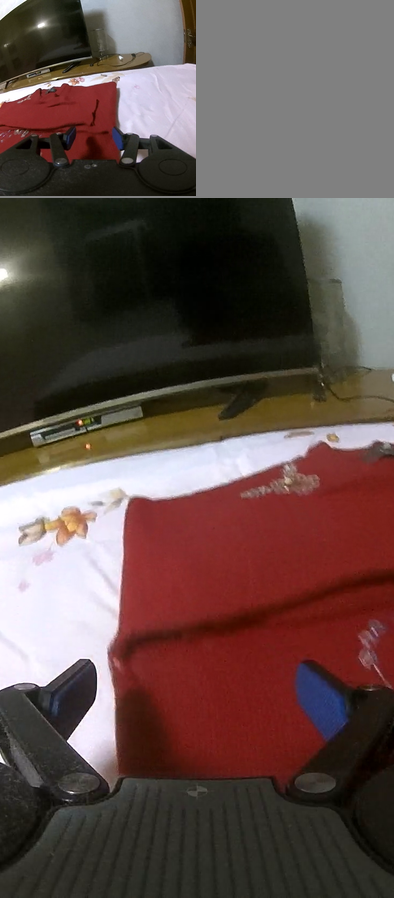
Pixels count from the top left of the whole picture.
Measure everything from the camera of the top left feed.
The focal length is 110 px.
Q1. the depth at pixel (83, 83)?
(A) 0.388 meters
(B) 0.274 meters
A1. A

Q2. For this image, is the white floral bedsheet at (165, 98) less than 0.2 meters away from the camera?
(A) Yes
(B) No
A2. B

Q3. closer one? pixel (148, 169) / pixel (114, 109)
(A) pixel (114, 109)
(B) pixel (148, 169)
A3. B

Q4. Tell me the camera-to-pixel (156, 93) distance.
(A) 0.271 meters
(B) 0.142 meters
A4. A

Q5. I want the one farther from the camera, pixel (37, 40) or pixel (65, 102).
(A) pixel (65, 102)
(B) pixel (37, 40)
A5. B

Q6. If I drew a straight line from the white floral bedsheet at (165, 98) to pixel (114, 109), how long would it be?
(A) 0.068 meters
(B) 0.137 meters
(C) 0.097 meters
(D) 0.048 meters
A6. B

